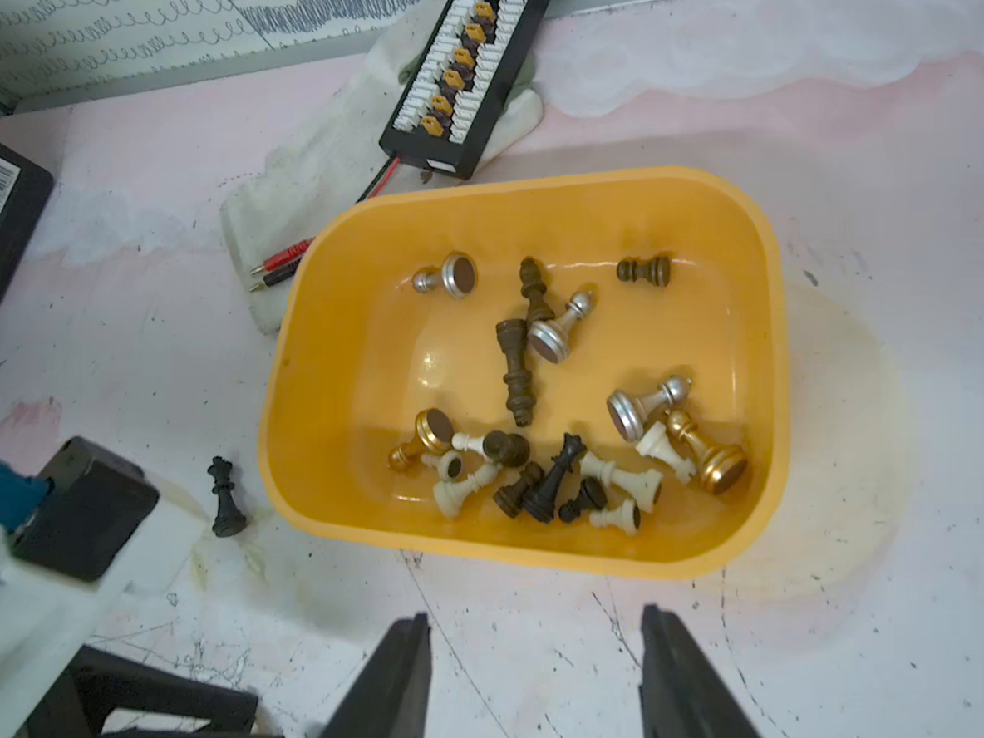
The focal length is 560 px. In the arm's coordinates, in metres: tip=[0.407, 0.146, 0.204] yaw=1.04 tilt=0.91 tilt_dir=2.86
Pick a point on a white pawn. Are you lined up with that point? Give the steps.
White pawn: pixel (642, 484)
Going straight down, the gripper lands at: (649, 607)
Error right in the picture ~ 0.003 m
Error up in the picture ~ 0.049 m
Picture right, in the arm's axes = (cos(yaw), sin(yaw)) = (cos(1.04), sin(1.04)) = (0.506, 0.862)
Picture up, in the arm's axes = (-sin(yaw), cos(yaw)) = (-0.862, 0.506)
Move = error right * picture right + error up * picture up = 0.003 * (0.506, 0.862) + 0.049 * (-0.862, 0.506) = (-0.041, 0.027) m
Goal = tip + move = (0.407, 0.146) + (-0.041, 0.027) = (0.366, 0.173) m
Length of the move = sqrt((-0.041)**2 + 0.027**2) = 0.049 m
Lined up (within 0.02 m)? 0.049 >= 0.02, so no
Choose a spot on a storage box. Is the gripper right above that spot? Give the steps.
Storage box: pixel (381, 352)
Going straight down, the gripper lands at: (649, 607)
Error right in the picture ~ -0.152 m
Error up in the picture ~ 0.130 m
Picture right, in the arm's axes = (cos(yaw), sin(yaw)) = (cos(1.04), sin(1.04)) = (0.506, 0.862)
Picture up, in the arm's axes = (-sin(yaw), cos(yaw)) = (-0.862, 0.506)
Move = error right * picture right + error up * picture up = -0.152 * (0.506, 0.862) + 0.130 * (-0.862, 0.506) = (-0.189, -0.065) m
Goal = tip + move = (0.407, 0.146) + (-0.189, -0.065) = (0.218, 0.081) m
Length of the move = sqrt((-0.189)**2 + (-0.065)**2) = 0.200 m
Lined up (within 0.02 m)? 0.200 >= 0.02, so no
